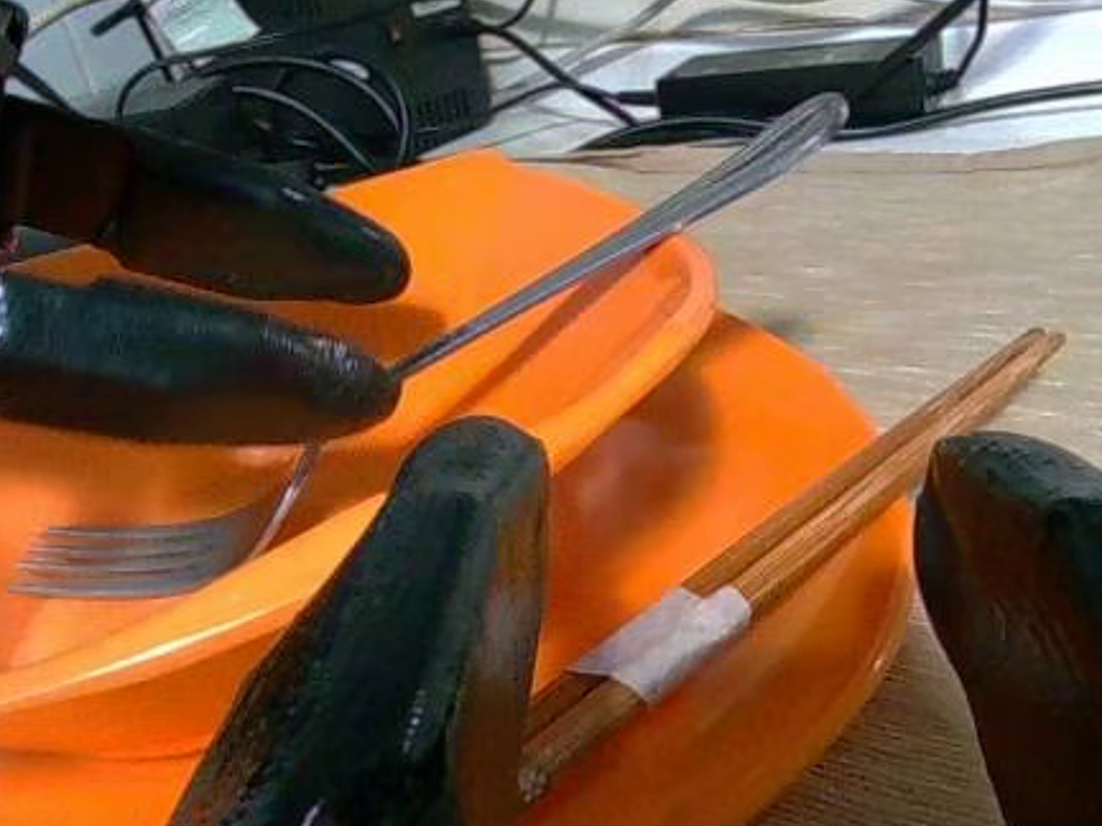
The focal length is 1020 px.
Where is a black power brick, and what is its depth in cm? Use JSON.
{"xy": [738, 82], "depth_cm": 48.9}
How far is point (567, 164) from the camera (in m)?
0.462
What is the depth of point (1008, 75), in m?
0.468
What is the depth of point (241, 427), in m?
0.183
